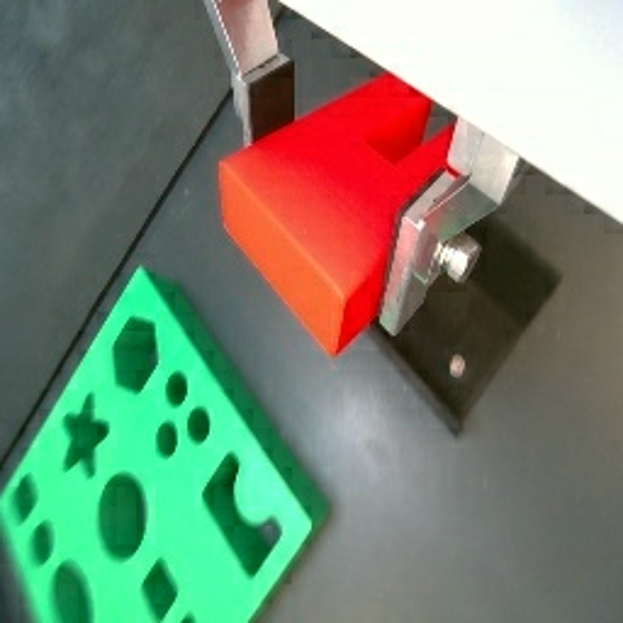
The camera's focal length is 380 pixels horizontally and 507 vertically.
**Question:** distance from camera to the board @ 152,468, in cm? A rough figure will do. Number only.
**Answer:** 31

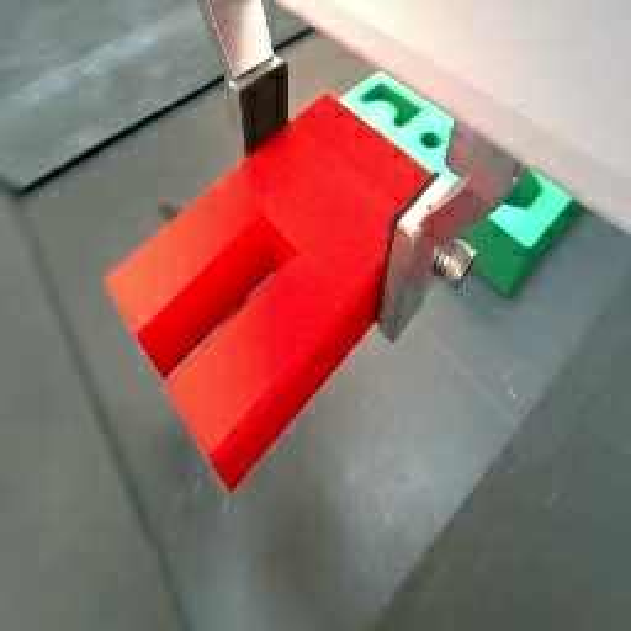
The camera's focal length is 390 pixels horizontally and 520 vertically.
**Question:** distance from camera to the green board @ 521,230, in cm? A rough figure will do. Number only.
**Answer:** 32

